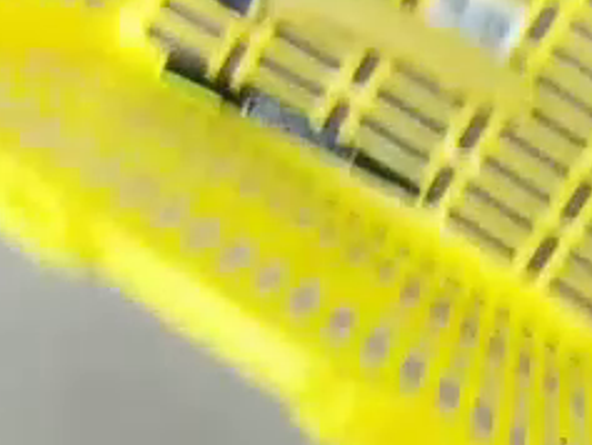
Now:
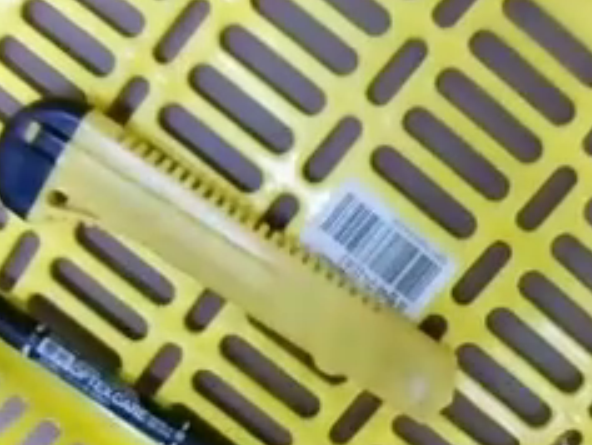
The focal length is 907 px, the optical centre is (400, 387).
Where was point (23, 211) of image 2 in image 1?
[241, 10]
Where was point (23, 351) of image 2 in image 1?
[240, 116]
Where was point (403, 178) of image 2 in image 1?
out of view
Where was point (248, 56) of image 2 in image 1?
out of view
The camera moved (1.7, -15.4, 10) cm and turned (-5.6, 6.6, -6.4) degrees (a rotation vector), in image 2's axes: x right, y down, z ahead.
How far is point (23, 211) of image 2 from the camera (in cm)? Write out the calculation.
Match in image 1: (241, 10)
Lens distortion: too large to triangulate
Estimated depth ≈ 23.3 cm
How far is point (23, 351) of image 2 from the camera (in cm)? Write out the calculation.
Match in image 1: (240, 116)
Lens distortion: too large to triangulate
Estimated depth ≈ 24.9 cm
